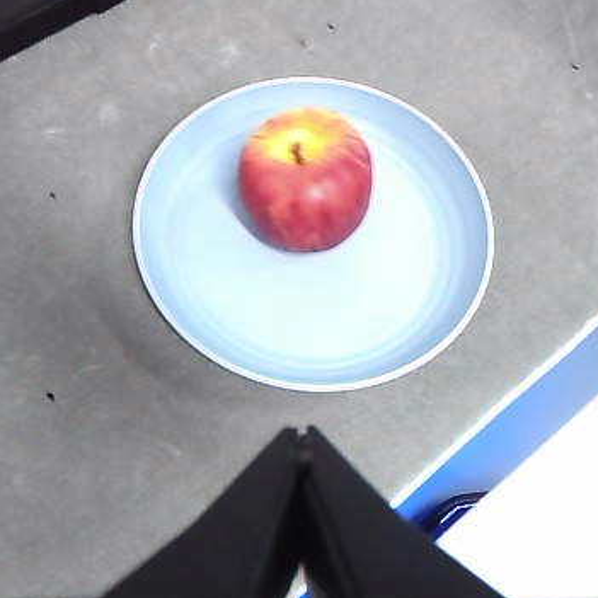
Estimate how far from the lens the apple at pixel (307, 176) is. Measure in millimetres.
411 mm
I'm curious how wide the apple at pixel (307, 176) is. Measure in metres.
0.073 m
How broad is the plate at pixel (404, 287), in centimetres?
19.8 cm
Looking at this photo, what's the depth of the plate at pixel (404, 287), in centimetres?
43.4 cm
